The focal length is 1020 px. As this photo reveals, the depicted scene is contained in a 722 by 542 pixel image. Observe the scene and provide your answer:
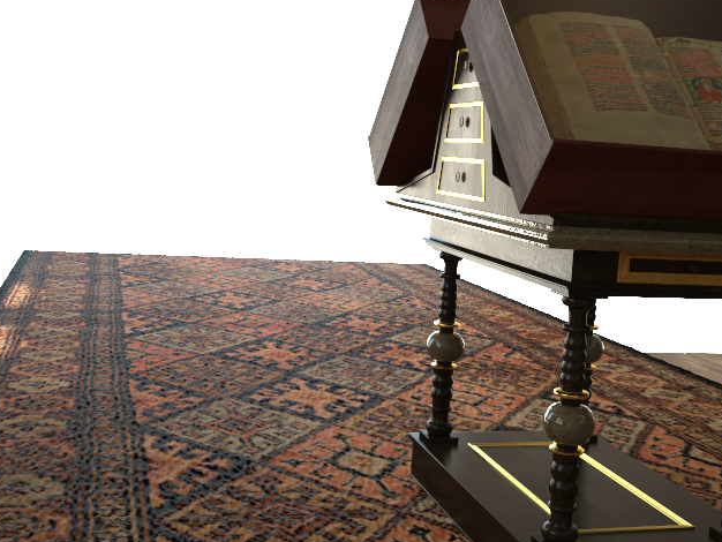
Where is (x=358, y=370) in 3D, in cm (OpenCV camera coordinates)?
(-2, 61, 627)

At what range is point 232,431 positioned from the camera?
189 inches

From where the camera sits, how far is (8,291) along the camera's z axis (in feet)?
27.8

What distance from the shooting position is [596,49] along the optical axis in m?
2.89

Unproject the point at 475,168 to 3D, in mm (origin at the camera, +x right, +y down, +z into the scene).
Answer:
(381, -339, 3366)

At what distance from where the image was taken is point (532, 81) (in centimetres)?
272

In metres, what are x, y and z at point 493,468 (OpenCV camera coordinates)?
(0.50, 0.75, 3.88)

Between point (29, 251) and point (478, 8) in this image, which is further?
point (29, 251)

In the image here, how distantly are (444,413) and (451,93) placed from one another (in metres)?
1.34

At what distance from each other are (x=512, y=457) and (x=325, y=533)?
2.81 ft

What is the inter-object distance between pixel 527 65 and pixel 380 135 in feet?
4.80

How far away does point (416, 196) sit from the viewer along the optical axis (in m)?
3.99

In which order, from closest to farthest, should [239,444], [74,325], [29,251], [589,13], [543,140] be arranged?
1. [543,140]
2. [589,13]
3. [239,444]
4. [74,325]
5. [29,251]

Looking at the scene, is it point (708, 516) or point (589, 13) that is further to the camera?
point (708, 516)

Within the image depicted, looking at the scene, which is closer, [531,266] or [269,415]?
[531,266]

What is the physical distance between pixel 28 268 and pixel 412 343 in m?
4.43

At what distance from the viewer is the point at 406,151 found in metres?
4.07

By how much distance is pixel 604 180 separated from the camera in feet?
8.85

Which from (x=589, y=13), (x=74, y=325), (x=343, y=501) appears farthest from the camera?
(x=74, y=325)

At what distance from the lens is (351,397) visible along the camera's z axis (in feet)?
18.4

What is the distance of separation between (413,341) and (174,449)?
3068 mm

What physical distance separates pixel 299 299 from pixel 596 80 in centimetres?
637

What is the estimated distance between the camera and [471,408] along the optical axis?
5.49 metres
